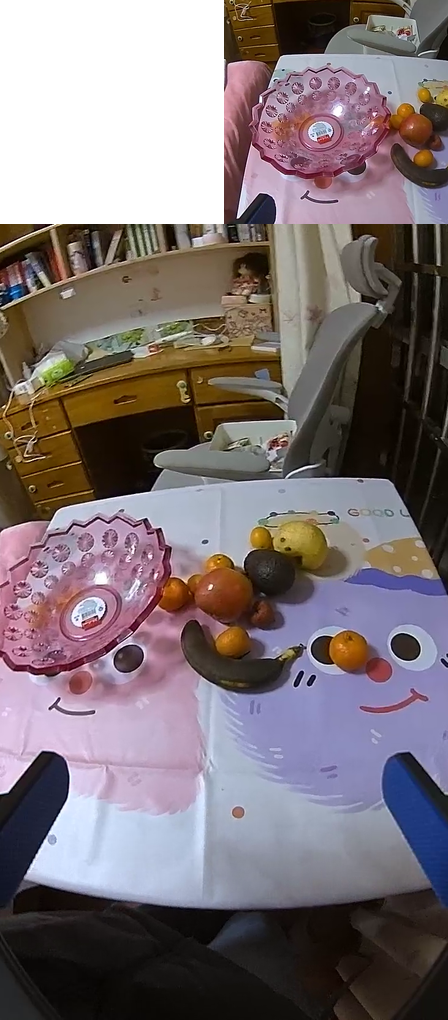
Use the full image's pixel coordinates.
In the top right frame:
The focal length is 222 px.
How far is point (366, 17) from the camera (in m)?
1.233
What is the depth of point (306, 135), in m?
0.461
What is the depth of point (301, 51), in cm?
172.0
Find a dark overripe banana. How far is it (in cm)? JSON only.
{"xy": [417, 172], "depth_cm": 40.3}
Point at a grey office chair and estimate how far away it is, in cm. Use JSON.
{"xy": [424, 9], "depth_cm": 85.0}
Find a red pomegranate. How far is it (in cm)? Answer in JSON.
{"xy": [415, 128], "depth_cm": 42.1}
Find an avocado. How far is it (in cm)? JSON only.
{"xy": [435, 116], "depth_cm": 45.9}
